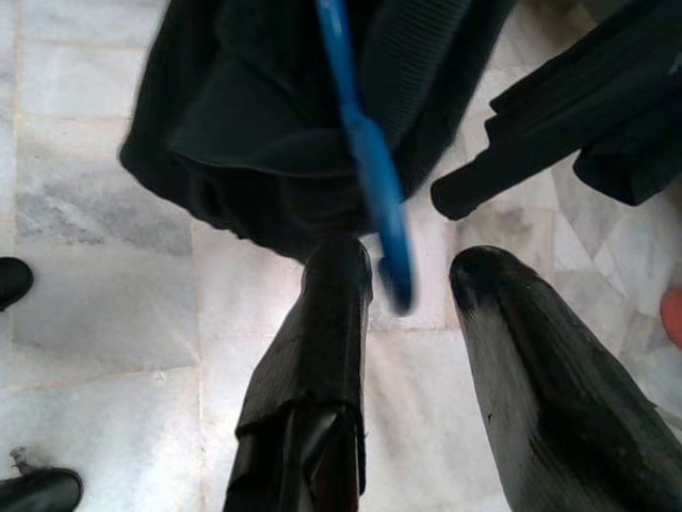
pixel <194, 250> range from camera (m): 0.710
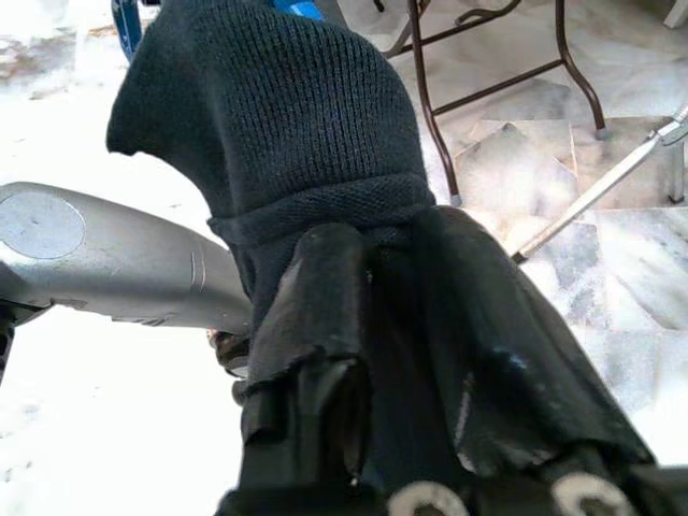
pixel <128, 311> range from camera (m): 0.341
